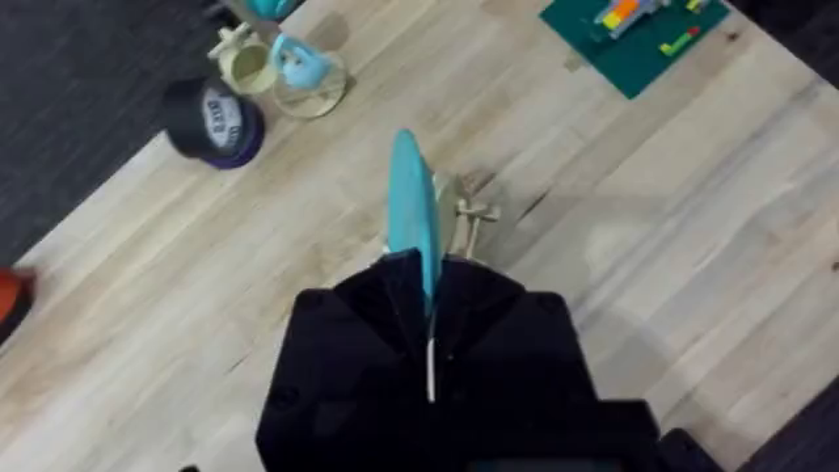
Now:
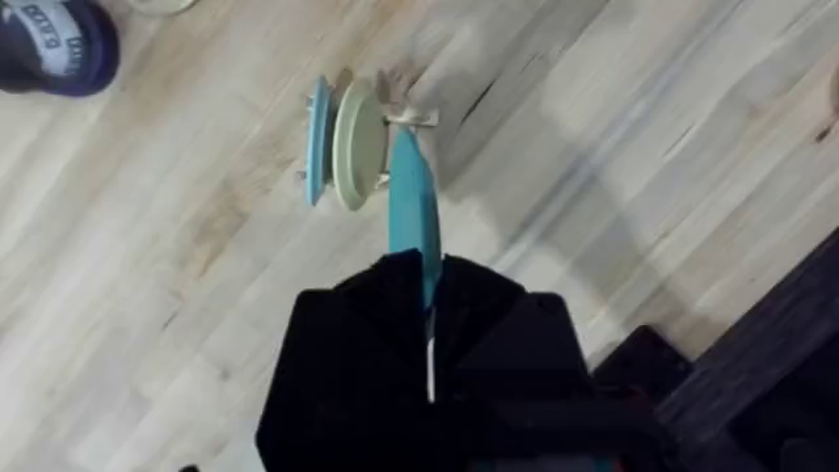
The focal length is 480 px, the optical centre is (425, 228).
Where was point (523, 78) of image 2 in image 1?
[573, 191]
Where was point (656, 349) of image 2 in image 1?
[689, 451]
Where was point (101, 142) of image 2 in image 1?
[228, 204]
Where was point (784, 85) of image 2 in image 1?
[797, 219]
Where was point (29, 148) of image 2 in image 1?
[171, 203]
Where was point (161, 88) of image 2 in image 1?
[286, 169]
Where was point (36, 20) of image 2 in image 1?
[213, 111]
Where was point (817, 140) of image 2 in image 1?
[833, 269]
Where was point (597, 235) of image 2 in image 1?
[634, 331]
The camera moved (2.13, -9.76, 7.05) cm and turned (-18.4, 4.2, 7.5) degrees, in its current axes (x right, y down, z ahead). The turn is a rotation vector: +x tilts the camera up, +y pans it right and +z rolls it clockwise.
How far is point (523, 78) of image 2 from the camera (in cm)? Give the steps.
In image 1: (573, 191)
Lens distortion: small
Corrected for the turn = (573, 191) rotated by (18.4, -4.2, -7.5) degrees = (529, 10)
Shift in y = 10 - 78 = -68 px
Pixels from centre = 10 - 228 = -218 px
Depth = (focal length × move down - pixels from centre × move ahead) / shift = (480 × (-9.76) - (-218) × 7.05) / (-68) = (-4684.8 - (-1536.9)) / (-68) = -3147.9 / (-68) = 46.3 cm
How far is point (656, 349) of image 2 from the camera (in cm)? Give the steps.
In image 1: (689, 451)
Lens distortion: small
Corrected for the turn = (689, 451) rotated by (18.4, -4.2, -7.5) degrees = (641, 250)
Shift in y = 250 - 349 = -99 px
Pixels from centre = 250 - 228 = 22 px
Depth = (focal length × move down - pixels from centre × move ahead) / shift = (480 × (-9.76) - 22 × 7.05) / (-99) = (-4684.8 - 155.1) / (-99) = -4839.9 / (-99) = 48.9 cm
